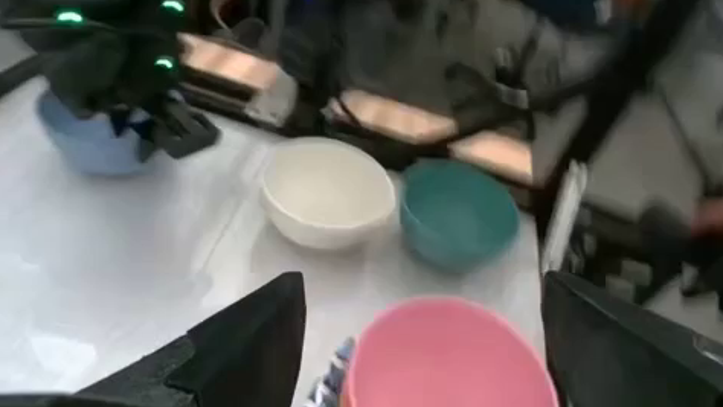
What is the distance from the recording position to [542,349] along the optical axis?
0.551m

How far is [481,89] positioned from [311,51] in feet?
8.015

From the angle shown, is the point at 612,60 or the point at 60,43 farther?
the point at 612,60

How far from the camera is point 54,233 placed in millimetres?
525

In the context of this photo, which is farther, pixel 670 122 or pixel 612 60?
pixel 670 122

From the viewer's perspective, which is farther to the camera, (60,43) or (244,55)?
(244,55)

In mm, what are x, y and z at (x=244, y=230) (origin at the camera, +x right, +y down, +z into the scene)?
(-137, 33, 589)

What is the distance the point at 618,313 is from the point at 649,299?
78.6 centimetres

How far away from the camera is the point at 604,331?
0.079m

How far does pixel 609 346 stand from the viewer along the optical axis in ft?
0.256

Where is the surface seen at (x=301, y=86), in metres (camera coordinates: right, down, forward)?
(-0.083, -0.163, 0.690)

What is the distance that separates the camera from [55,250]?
51.0cm

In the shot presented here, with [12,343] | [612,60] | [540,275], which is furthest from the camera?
[540,275]

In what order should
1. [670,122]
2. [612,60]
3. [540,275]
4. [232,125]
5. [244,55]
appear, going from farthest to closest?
[670,122], [244,55], [232,125], [540,275], [612,60]

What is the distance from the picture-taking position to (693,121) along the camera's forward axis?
3280mm

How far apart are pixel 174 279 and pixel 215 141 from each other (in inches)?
6.01

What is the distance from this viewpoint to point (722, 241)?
671 mm

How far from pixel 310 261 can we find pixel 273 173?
0.367 feet

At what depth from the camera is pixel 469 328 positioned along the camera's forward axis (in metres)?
0.386

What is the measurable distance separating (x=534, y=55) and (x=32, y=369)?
3189 millimetres

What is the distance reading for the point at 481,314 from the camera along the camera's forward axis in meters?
0.380

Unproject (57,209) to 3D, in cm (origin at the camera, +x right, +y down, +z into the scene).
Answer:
(-33.3, 0.7, 54.8)

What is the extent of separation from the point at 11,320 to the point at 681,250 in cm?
82.6
